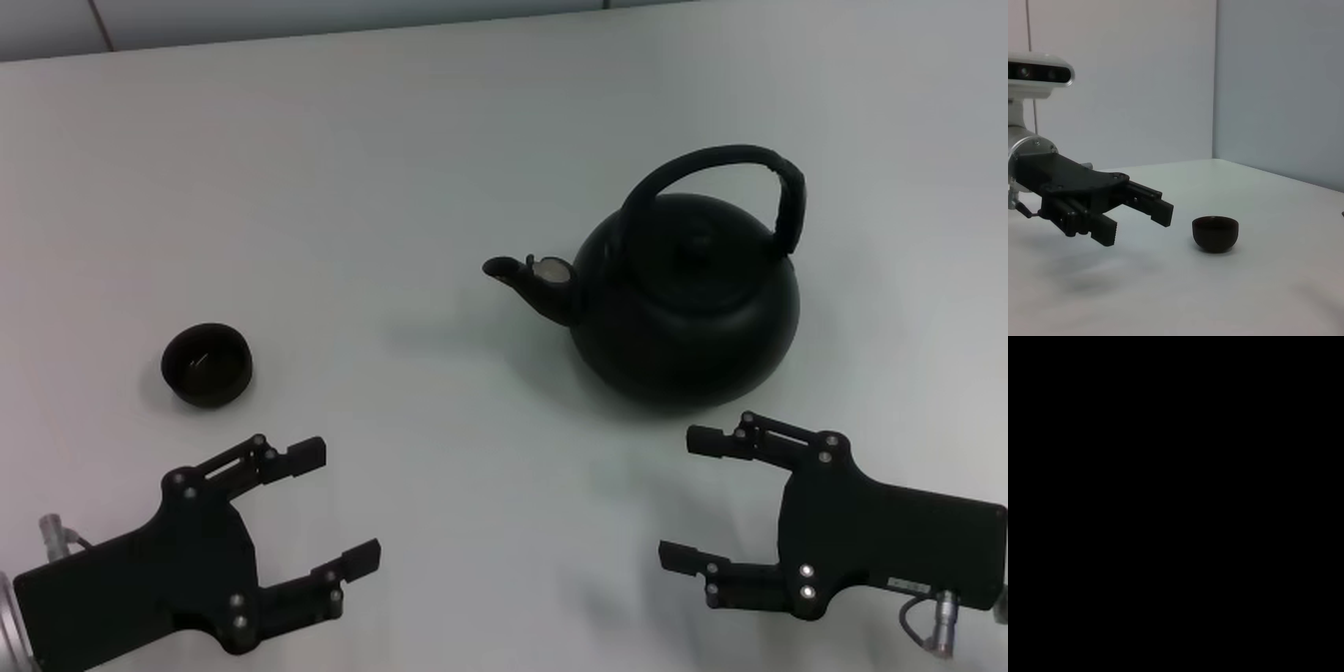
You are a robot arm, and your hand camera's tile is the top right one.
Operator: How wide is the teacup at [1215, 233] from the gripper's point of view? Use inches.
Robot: I'd put it at 1.9 in.
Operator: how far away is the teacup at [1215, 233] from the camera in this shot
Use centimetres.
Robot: Around 44.6 cm.
